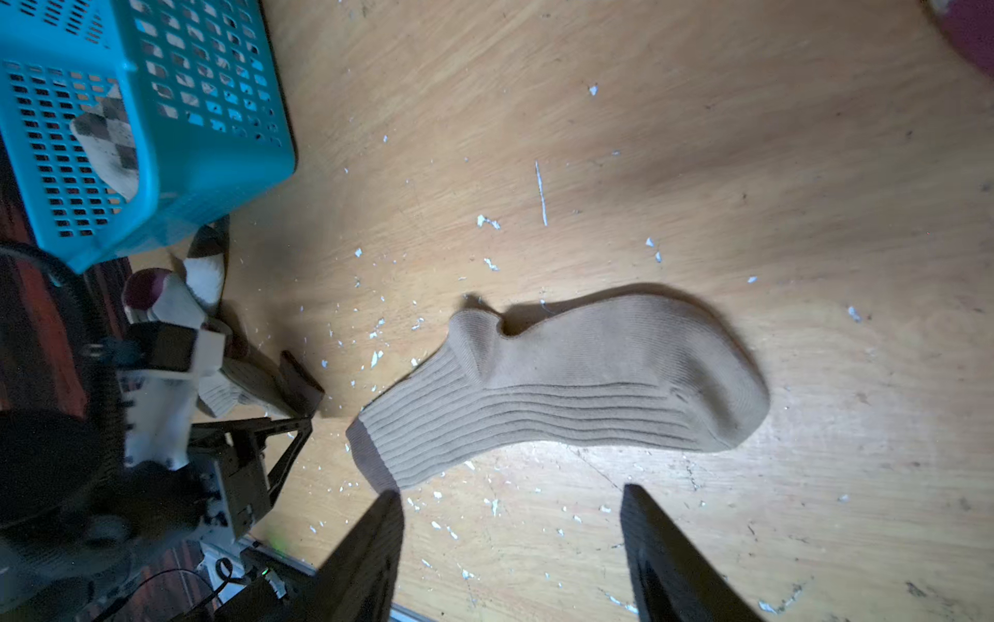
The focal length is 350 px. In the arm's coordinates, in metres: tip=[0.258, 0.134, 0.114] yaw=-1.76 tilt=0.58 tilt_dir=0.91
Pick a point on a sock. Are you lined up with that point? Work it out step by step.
Sock: at (629, 370)
Where the gripper would land: (604, 374)
Gap right in the image ≈ 0.012 m
Gap up in the image ≈ 0.004 m
Image right, in the arm's axes = (cos(yaw), sin(yaw)) = (cos(-1.76), sin(-1.76)) = (-0.188, -0.982)
Image up, in the arm's axes = (-sin(yaw), cos(yaw)) = (0.982, -0.188)
Move = gap right × image right + gap up × image up = 0.012 × (-0.188, -0.982) + 0.004 × (0.982, -0.188) = (0.002, -0.013) m
Goal = tip + move = (0.258, 0.134) + (0.002, -0.013) = (0.260, 0.121) m
Length of the move = √(0.002² + (-0.013)²) = 0.013 m
Lined up (within 0.02 m)? 0.013 < 0.02, so yes
